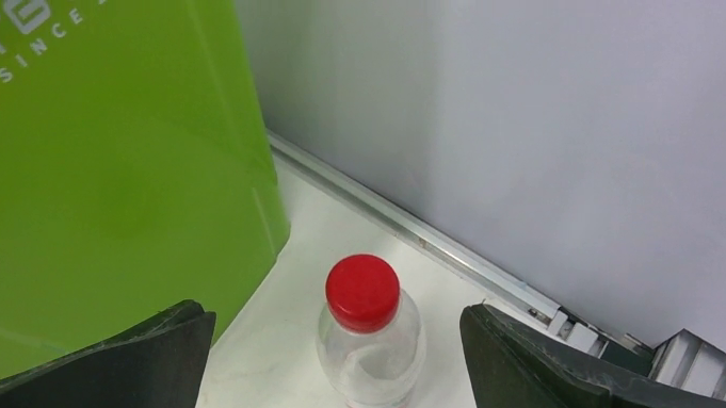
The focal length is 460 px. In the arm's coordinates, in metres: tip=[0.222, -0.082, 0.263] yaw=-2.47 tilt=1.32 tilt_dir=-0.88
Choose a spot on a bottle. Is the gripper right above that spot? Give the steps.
Bottle: pixel (370, 324)
Going straight down, the gripper lands at: (351, 377)
Error right in the image ≈ 0.011 m
Error up in the image ≈ 0.009 m
Image right, in the arm's axes = (cos(yaw), sin(yaw)) = (cos(-2.47), sin(-2.47)) = (-0.783, -0.622)
Image up, in the arm's axes = (-sin(yaw), cos(yaw)) = (0.622, -0.783)
Move = error right × image right + error up × image up = 0.011 × (-0.783, -0.622) + 0.009 × (0.622, -0.783) = (-0.003, -0.014) m
Goal = tip + move = (0.222, -0.082) + (-0.003, -0.014) = (0.219, -0.096) m
Length of the move = √((-0.003)² + (-0.014)²) = 0.014 m
Lined up (within 0.02 m)? 0.014 < 0.02, so yes
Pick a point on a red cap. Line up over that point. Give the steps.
Red cap: pixel (364, 282)
Going straight down, the gripper lands at: (351, 377)
Error right in the image ≈ 0.009 m
Error up in the image ≈ 0.025 m
Image right, in the arm's axes = (cos(yaw), sin(yaw)) = (cos(-2.47), sin(-2.47)) = (-0.783, -0.622)
Image up, in the arm's axes = (-sin(yaw), cos(yaw)) = (0.622, -0.783)
Move = error right × image right + error up × image up = 0.009 × (-0.783, -0.622) + 0.025 × (0.622, -0.783) = (0.009, -0.025) m
Goal = tip + move = (0.222, -0.082) + (0.009, -0.025) = (0.231, -0.107) m
Length of the move = √(0.009² + (-0.025)²) = 0.027 m
Lined up before moving (within 0.02 m)? 0.027 ≥ 0.02, so no
